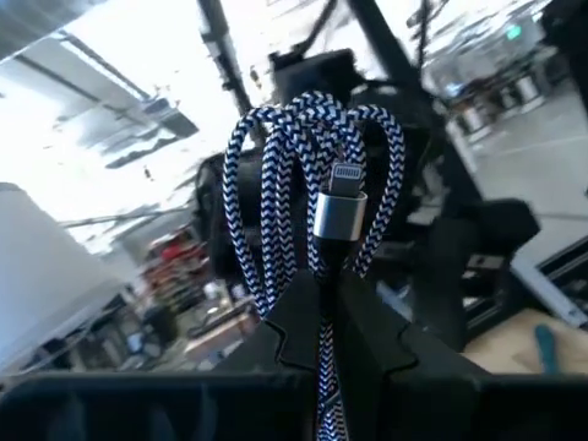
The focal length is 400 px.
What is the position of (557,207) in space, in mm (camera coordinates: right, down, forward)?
(2031, -98, 3014)

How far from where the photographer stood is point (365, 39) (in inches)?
25.56

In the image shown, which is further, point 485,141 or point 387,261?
point 485,141

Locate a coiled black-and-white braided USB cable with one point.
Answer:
[312,184]

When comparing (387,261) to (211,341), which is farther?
(211,341)

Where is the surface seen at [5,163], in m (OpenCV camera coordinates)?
(-2.570, -0.506, 3.521)

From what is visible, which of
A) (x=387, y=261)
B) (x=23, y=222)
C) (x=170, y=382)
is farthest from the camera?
(x=23, y=222)

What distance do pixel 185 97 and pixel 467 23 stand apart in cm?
306.6

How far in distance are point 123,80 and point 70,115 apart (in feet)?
2.19

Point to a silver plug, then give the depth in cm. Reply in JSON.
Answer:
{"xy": [339, 211], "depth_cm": 10.0}

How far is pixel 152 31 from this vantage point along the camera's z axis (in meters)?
3.16

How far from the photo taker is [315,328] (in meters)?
0.07

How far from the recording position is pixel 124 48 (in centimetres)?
322.1

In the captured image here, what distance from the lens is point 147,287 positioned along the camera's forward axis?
4401 mm

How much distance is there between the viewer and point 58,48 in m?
3.00

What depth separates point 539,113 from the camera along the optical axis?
429.6cm

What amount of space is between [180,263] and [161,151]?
1269 millimetres

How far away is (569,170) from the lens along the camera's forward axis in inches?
129.71

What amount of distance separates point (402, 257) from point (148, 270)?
4.52 metres
